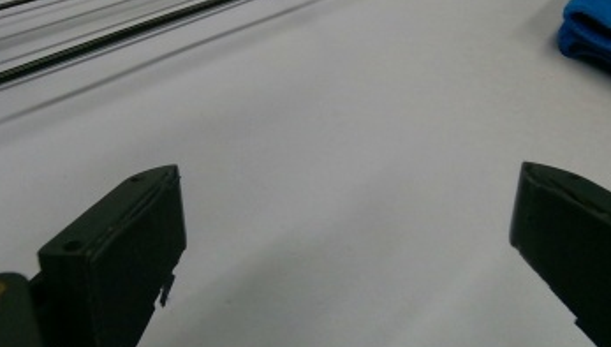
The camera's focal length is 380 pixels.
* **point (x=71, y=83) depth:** 18.2 cm
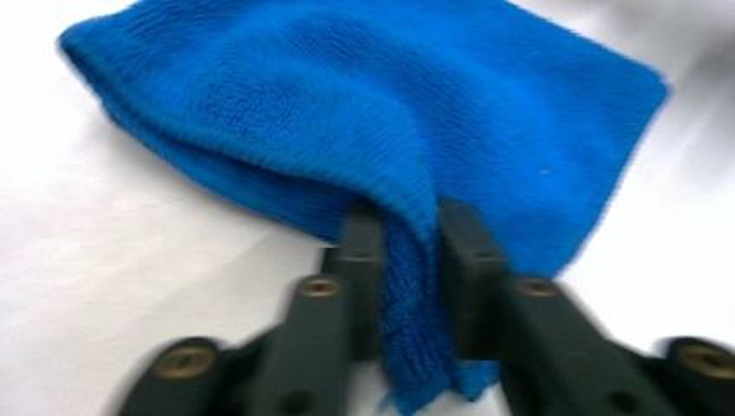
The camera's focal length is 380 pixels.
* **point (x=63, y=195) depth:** 11.7 cm
